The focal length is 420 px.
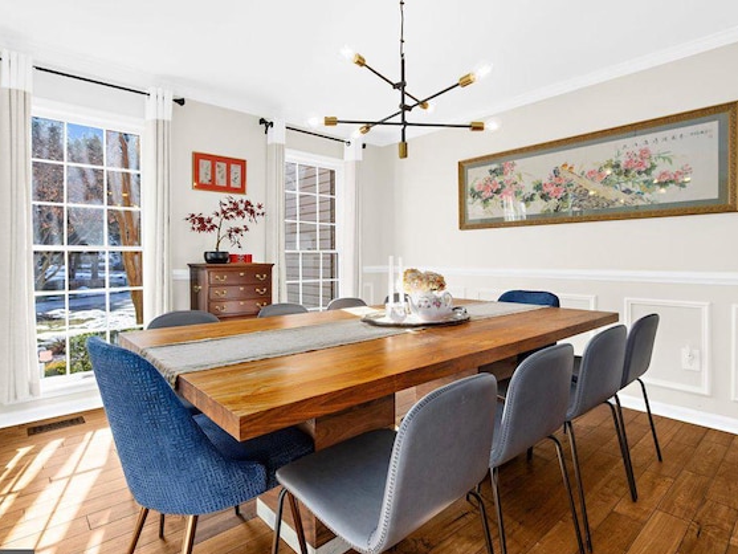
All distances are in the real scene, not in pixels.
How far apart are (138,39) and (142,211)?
132cm

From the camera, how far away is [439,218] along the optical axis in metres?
4.82

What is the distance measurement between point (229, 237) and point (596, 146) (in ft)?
10.9

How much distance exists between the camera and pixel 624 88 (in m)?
3.41

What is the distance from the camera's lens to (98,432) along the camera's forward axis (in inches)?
113

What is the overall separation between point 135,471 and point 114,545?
32.3 inches

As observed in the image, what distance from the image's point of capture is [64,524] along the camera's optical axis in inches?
74.7

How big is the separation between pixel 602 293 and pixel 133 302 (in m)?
3.97

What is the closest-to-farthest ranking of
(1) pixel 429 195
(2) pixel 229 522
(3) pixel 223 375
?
(3) pixel 223 375
(2) pixel 229 522
(1) pixel 429 195

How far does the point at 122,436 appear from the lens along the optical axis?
4.15ft

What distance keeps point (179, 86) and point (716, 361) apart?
469 cm

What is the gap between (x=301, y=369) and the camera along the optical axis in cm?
140

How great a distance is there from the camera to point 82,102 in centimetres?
319

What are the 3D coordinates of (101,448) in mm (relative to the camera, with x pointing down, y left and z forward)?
(1073, 1678, 2640)

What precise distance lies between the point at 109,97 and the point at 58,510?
294 cm

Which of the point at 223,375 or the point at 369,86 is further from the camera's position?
the point at 369,86

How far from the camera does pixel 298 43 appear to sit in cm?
297

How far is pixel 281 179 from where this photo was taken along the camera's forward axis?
166 inches

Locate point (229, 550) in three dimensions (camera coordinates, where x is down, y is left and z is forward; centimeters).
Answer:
(112, 57, 175)

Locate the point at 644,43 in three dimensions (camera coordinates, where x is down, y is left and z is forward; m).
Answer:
(-1.68, -1.97, 3.07)

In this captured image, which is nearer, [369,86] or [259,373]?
[259,373]

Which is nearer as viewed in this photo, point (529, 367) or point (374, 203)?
point (529, 367)

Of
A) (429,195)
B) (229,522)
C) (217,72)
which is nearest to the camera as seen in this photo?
(229,522)
